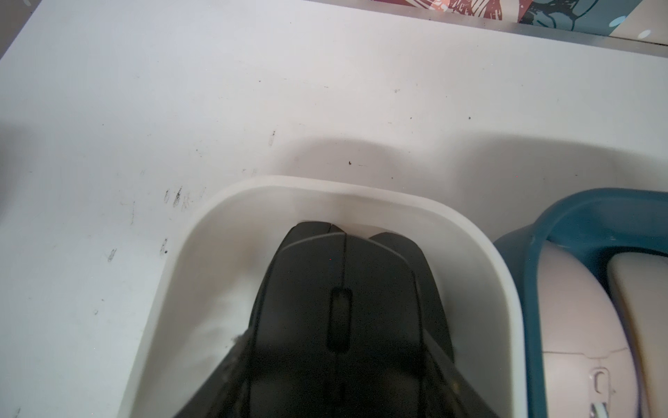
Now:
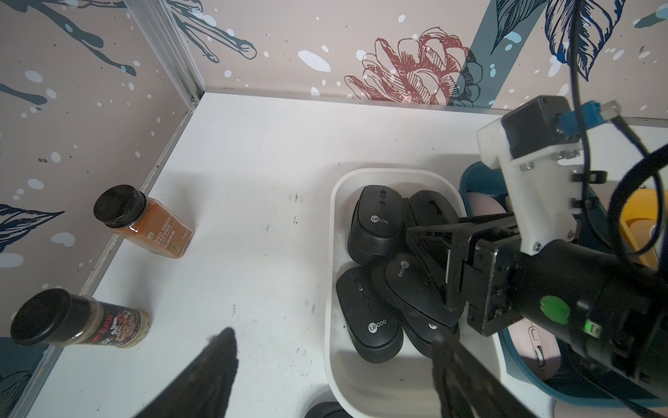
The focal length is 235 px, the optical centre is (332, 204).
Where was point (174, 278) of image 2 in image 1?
out of view
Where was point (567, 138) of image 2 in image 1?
moved
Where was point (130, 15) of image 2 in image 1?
out of view
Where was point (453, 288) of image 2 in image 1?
moved
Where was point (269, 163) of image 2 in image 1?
[145, 118]
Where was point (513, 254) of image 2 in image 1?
moved
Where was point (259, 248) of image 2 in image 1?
[85, 298]
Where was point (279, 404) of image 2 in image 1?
out of view
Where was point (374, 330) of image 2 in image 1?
out of view
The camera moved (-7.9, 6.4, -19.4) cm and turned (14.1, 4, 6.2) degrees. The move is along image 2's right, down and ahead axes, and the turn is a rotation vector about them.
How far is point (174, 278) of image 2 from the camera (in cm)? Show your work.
In image 1: out of view, so can't triangulate
Depth by eye ~ 31.0 cm
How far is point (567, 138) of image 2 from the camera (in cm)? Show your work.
In image 1: it moved, so can't triangulate
Depth by eye ~ 14.2 cm
